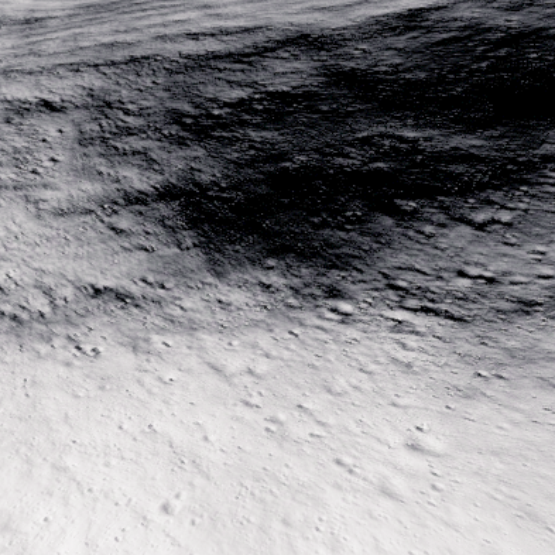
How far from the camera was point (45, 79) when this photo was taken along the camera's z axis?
6738 centimetres

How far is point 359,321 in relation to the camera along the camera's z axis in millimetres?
30924

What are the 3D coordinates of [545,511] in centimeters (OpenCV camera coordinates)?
(942, 823, 1795)

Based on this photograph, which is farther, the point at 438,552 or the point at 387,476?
the point at 387,476

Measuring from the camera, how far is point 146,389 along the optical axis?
25671 mm

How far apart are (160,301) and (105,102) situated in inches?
1586

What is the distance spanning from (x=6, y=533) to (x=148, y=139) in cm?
4408

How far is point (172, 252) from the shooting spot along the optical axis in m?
38.1

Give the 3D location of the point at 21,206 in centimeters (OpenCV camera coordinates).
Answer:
(-2423, -673, 4006)

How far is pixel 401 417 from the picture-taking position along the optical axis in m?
23.3

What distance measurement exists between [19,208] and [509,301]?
40519 millimetres

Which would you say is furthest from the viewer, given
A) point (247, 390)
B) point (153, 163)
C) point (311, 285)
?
point (153, 163)

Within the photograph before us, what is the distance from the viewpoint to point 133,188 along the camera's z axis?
44.3 meters

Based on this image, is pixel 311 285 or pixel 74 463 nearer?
pixel 74 463

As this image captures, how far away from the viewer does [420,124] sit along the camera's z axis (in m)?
48.3

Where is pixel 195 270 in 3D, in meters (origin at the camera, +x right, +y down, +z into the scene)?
(-6.89, -0.71, 36.78)

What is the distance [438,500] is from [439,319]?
13329 mm

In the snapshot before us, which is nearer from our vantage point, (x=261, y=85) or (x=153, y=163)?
(x=153, y=163)

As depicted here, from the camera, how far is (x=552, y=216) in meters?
35.0

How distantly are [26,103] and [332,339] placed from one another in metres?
57.1

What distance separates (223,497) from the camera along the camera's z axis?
1840 cm

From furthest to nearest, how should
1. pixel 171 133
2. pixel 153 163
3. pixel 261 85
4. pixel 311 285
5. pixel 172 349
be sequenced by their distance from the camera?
pixel 261 85 → pixel 171 133 → pixel 153 163 → pixel 311 285 → pixel 172 349

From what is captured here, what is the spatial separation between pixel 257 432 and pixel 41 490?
31.4 ft
